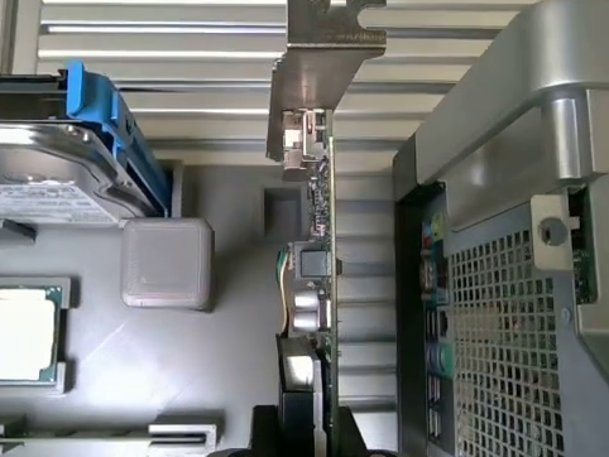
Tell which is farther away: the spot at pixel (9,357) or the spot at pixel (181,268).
the spot at pixel (9,357)

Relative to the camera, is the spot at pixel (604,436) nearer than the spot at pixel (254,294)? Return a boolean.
true

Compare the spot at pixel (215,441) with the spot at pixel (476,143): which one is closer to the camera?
the spot at pixel (476,143)

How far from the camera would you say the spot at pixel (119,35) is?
323 mm

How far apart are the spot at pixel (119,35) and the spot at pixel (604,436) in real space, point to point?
332 mm

